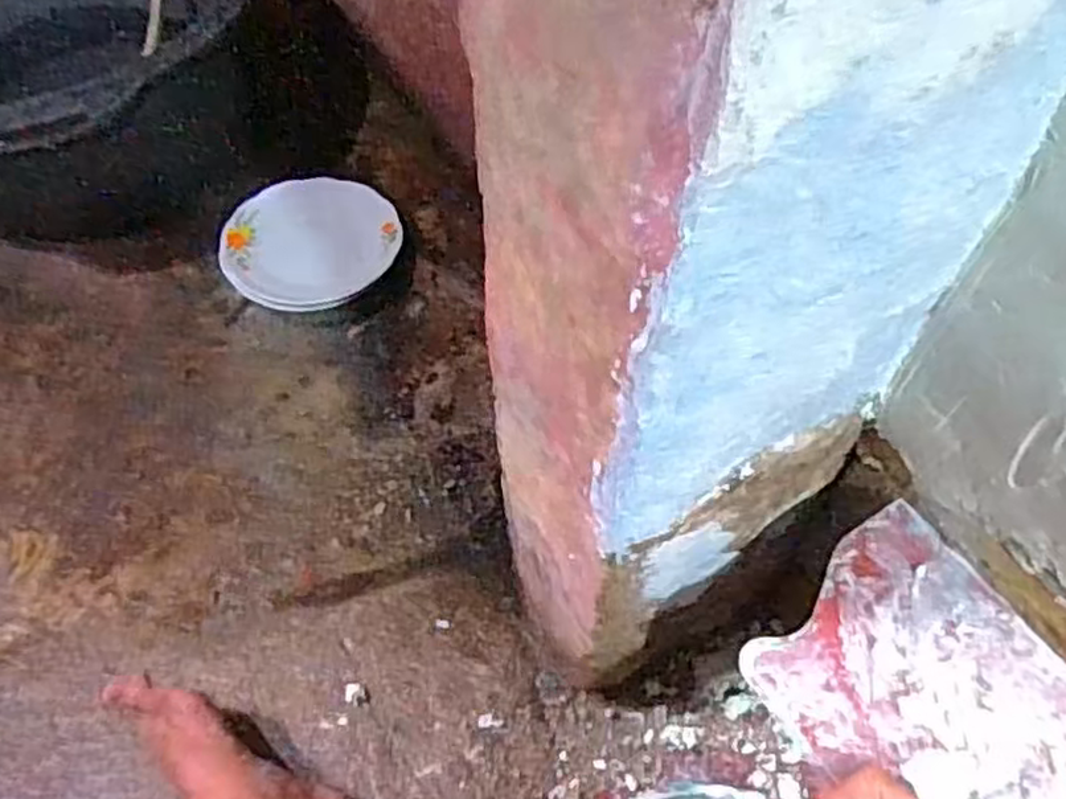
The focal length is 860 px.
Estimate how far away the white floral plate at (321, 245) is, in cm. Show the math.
Endpoints: (218, 244), (403, 244)
Physical span: about 22.8 cm
Apparent span = 403 - 218 = 185 px
Distance from the camera = focal length * physical span / apparent span = 860 * 22.8 / 185 = 106.0 cm
